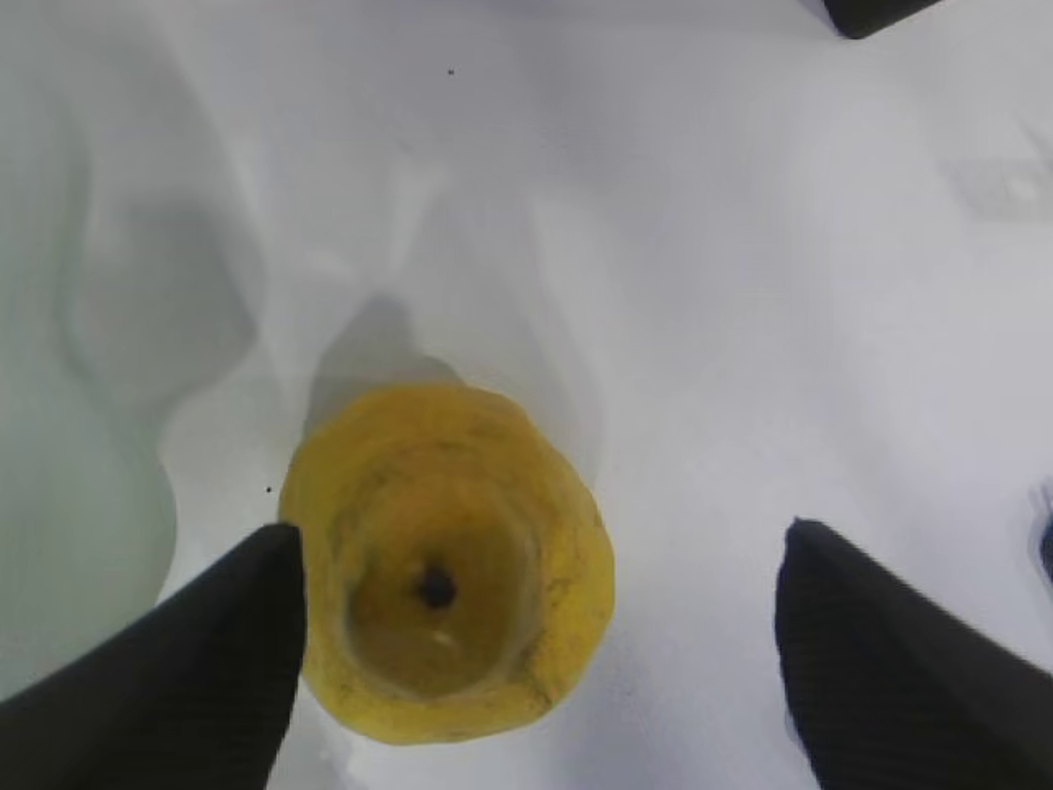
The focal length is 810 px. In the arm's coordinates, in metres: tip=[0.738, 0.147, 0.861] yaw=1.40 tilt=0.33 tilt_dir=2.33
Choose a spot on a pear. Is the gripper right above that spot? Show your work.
Pear: pixel (446, 568)
Where the gripper would land: (534, 568)
Error right in the picture ~ -0.014 m
Error up in the picture ~ 0.003 m
Picture right, in the arm's axes = (cos(yaw), sin(yaw)) = (cos(1.40), sin(1.40)) = (0.170, 0.985)
Picture up, in the arm's axes = (-sin(yaw), cos(yaw)) = (-0.985, 0.170)
Move = error right * picture right + error up * picture up = -0.014 * (0.170, 0.985) + 0.003 * (-0.985, 0.170) = (-0.005, -0.013) m
New position = tip + move = (0.738, 0.147) + (-0.005, -0.013) = (0.733, 0.134) m
Distance to move = sqrt((-0.005)**2 + (-0.013)**2) = 0.014 m
Lined up (within 0.02 m)? 0.014 < 0.02, so yes
